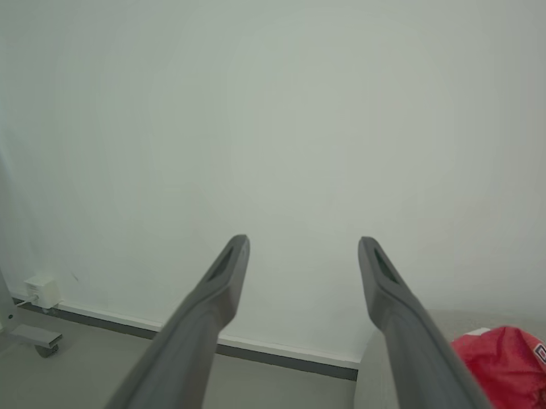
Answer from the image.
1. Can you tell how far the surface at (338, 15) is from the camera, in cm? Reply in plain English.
The distance between the lens and the surface at (338, 15) is 48.6 centimeters.
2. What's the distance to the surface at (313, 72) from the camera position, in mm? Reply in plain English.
The estimated depth of the surface at (313, 72) from the camera is 523 millimeters.
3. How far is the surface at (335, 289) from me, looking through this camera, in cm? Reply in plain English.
The surface at (335, 289) appears at a camera distance of 62.3 centimeters.
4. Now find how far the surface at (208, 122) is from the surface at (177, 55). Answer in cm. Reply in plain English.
As the crow flies, the surface at (177, 55) to the surface at (208, 122) is 14.2 centimeters.
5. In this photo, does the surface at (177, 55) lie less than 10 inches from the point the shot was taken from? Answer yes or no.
no
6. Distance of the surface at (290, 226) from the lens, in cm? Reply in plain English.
The surface at (290, 226) has a depth from the camera of 61.8 centimeters.
